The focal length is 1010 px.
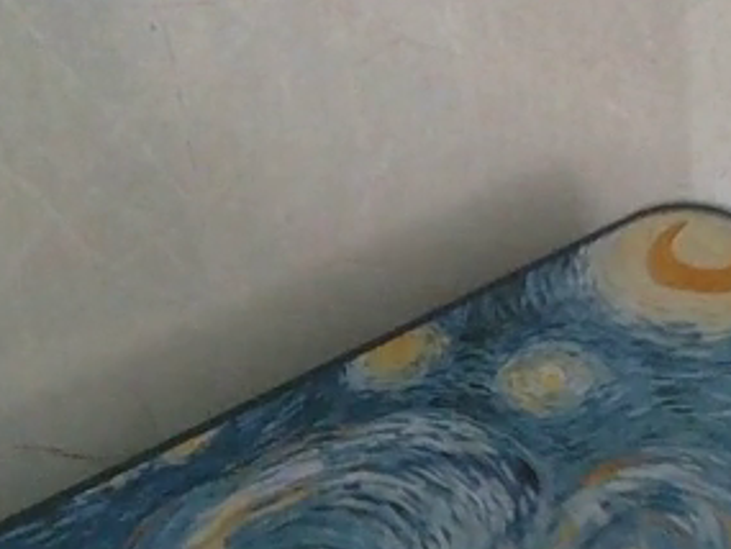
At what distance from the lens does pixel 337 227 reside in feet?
0.618

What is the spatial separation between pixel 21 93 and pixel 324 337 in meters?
0.067

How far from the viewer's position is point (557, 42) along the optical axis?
0.193 metres

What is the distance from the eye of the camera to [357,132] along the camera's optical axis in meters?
0.185

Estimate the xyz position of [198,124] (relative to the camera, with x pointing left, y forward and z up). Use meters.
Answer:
(0.028, 0.177, 0.026)

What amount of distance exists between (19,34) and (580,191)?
0.107 m

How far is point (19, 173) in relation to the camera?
0.559 feet

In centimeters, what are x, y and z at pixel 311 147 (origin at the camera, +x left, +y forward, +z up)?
(0.9, 18.3, 2.3)

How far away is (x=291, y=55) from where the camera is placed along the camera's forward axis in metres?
0.178

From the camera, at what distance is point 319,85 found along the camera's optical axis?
18.1 centimetres

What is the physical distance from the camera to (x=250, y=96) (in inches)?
7.01

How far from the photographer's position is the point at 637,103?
0.201 metres

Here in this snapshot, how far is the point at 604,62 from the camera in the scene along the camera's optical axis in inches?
7.75

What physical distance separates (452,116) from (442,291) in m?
0.034

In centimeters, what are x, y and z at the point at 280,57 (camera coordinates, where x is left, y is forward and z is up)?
(1.4, 17.8, 3.8)
